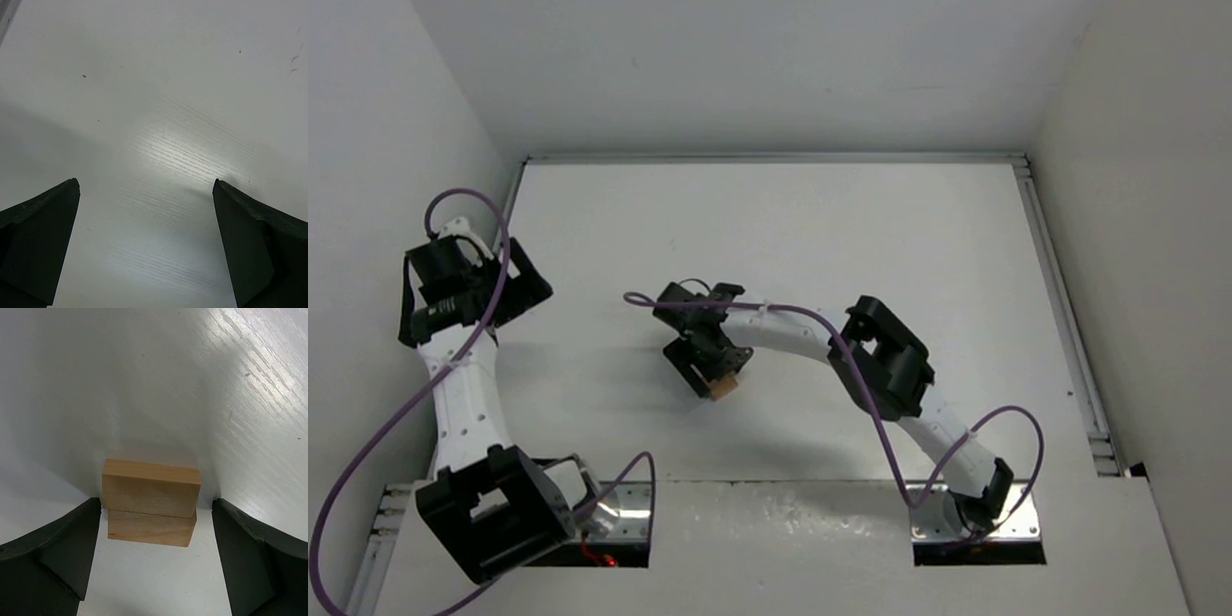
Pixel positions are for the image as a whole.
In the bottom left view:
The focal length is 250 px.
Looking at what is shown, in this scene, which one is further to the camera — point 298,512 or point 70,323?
point 298,512

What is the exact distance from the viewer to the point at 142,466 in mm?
132

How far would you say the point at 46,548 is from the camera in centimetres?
7.7

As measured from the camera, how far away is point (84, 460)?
13.6cm

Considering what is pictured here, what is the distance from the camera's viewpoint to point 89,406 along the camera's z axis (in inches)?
4.66

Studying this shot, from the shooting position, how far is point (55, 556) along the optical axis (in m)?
0.083

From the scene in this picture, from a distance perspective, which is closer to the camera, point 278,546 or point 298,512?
point 278,546

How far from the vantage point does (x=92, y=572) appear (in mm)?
196

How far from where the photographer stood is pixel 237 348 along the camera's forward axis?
10.1 cm

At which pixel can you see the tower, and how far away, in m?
[152, 501], 0.133 m

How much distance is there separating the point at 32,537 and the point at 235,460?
0.325ft

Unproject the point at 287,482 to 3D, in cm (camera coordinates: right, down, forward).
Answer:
(7.4, 1.1, 13.8)

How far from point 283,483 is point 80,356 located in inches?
4.77

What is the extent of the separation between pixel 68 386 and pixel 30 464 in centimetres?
5.2

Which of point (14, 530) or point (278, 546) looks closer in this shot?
point (278, 546)

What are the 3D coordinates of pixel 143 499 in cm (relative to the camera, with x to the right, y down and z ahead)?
(-0.6, 2.0, 13.3)

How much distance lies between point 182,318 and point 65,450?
0.274 ft

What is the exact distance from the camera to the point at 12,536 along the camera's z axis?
0.175 m
